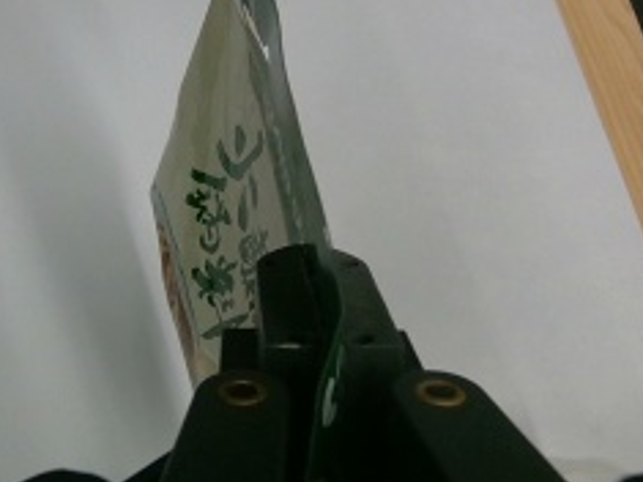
Prompt: Calculate the distance from the surface at (461, 130) to the pouch located at (231, 223).
A) 25.6 centimeters
B) 50.2 centimeters
Response: A

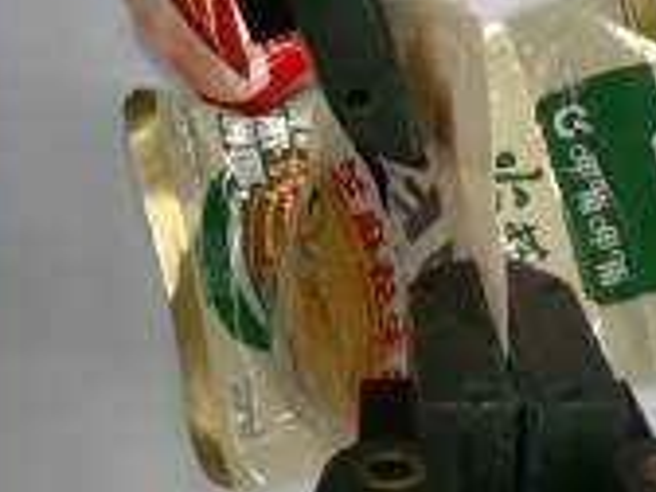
Prompt: Calculate the distance from the spouted green-and-gold foil pouch located at (595, 201) to the surface at (654, 165).
Response: 2.2 centimeters.

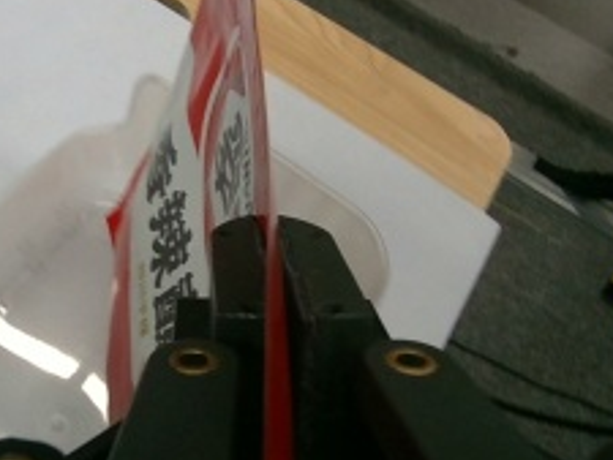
Prompt: Calculate the distance from the surface at (557, 415) to the surface at (459, 347).
A) 5.6 centimeters
B) 10.5 centimeters
C) 19.7 centimeters
D) 3.0 centimeters
Response: C

